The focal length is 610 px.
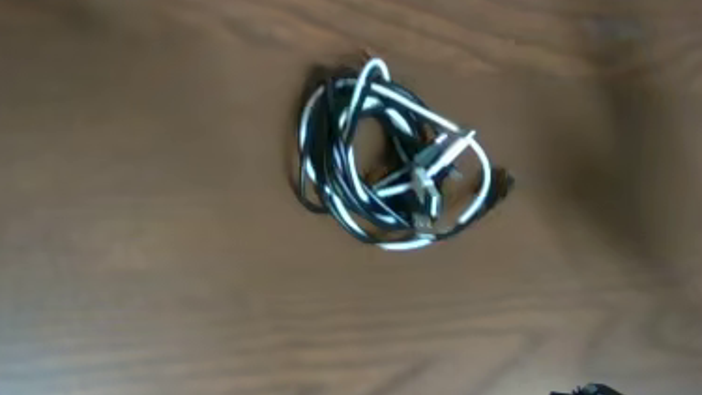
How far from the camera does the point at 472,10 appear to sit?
0.416 meters

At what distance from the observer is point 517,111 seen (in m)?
0.439

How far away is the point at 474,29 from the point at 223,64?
19.2 centimetres

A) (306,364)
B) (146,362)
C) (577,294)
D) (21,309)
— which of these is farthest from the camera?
(577,294)

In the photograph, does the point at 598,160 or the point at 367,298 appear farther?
the point at 598,160

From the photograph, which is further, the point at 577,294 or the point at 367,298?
the point at 577,294

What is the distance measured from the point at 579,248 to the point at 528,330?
0.274 feet

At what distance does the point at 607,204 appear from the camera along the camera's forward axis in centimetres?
50.1

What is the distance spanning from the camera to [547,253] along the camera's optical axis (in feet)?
1.475

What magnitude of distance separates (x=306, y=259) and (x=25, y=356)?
0.143 meters

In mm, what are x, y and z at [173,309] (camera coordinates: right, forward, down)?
(-82, 271, 52)

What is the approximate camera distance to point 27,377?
23.0cm

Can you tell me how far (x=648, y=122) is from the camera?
0.549 metres

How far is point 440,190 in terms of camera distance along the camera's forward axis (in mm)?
378

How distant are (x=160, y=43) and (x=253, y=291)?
127 mm

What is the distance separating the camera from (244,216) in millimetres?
298

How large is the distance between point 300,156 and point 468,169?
132 mm

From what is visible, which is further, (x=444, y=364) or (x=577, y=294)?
(x=577, y=294)

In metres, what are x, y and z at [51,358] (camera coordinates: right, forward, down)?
(-0.124, 0.236, 0.067)

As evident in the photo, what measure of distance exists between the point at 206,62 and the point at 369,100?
9.1 cm

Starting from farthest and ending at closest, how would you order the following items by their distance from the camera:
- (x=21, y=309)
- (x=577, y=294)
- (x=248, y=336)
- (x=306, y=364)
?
(x=577, y=294) → (x=306, y=364) → (x=248, y=336) → (x=21, y=309)

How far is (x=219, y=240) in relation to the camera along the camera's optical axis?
289 millimetres

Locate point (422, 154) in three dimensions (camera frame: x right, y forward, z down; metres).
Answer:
(0.037, 0.342, -0.023)
